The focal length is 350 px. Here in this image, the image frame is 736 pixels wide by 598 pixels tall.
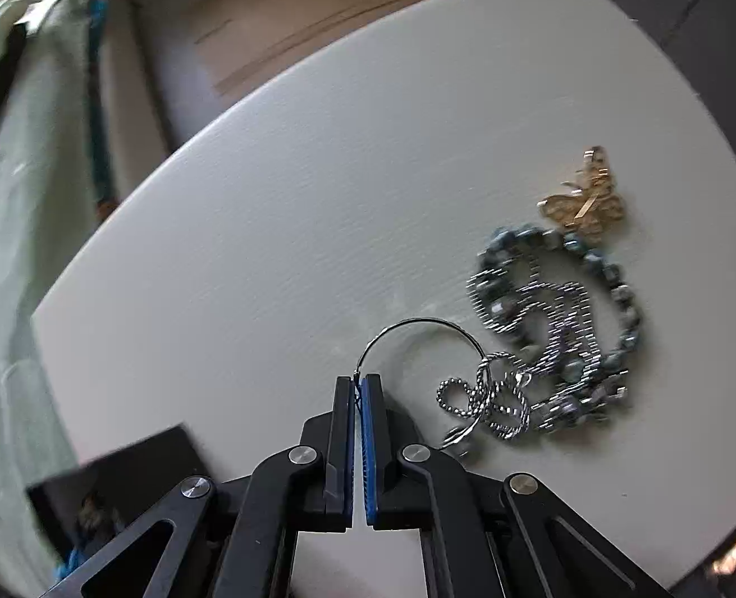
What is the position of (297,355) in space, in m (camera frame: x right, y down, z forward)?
(-0.025, 0.020, 0.121)

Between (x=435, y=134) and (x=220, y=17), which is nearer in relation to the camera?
(x=435, y=134)

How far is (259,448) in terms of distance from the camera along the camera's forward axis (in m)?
0.12

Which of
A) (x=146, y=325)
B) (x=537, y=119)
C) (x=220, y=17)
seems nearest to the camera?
(x=537, y=119)

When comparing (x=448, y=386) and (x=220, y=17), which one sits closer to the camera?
(x=448, y=386)

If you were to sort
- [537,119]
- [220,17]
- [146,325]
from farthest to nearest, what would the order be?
[220,17]
[146,325]
[537,119]

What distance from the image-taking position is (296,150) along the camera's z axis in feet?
0.40

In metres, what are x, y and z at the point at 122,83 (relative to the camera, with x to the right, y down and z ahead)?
(-0.453, -0.404, 0.429)

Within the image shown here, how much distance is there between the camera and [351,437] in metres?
0.09

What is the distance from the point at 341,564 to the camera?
0.12 m

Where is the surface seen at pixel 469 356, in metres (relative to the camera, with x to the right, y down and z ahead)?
(0.034, 0.019, 0.112)

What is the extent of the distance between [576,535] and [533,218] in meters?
0.10

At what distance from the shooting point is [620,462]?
0.322ft

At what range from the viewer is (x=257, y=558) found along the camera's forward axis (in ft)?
0.14

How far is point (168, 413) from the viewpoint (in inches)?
5.15

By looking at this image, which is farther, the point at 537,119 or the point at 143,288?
the point at 143,288

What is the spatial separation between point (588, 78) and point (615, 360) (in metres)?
0.12

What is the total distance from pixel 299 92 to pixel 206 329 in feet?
0.34

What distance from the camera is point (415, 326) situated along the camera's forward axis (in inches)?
4.52

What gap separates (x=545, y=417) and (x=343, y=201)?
105 mm

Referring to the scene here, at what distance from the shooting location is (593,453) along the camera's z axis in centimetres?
10.1

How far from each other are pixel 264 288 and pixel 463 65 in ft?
0.39

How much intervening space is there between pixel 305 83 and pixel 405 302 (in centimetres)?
10.0
